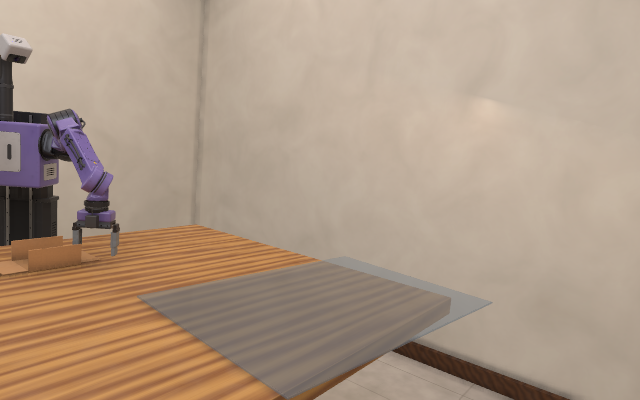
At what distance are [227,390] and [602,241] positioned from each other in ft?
6.13

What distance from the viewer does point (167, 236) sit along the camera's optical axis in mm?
1787

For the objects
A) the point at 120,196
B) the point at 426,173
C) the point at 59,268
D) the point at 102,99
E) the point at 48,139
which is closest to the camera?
the point at 59,268

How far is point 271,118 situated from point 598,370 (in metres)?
2.38

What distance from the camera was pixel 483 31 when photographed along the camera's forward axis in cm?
225.5

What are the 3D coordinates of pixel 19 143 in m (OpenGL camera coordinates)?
(-1.128, 0.212, -1.694)

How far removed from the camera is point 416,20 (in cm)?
247.3

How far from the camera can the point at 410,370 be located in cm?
241.5

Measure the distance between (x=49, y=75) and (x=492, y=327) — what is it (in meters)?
2.95

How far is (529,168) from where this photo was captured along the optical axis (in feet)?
7.07

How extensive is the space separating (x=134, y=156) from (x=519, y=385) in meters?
2.84

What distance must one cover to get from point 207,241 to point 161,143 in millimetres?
1949

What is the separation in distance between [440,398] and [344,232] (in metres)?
1.09

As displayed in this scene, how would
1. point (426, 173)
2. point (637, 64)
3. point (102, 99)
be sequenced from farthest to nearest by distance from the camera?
point (102, 99) > point (426, 173) > point (637, 64)

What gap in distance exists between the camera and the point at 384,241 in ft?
8.75

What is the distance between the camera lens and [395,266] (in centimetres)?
263.1

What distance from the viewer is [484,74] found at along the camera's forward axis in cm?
226.2

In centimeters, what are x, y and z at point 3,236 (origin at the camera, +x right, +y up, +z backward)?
(-134.2, -15.5, -191.4)

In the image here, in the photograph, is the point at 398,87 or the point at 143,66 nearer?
the point at 398,87

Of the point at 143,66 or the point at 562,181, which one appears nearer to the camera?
the point at 562,181

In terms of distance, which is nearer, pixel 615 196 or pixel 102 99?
pixel 615 196

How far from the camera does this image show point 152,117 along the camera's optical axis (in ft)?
11.02

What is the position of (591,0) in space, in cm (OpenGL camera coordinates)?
(118.2, 86.9, -196.5)
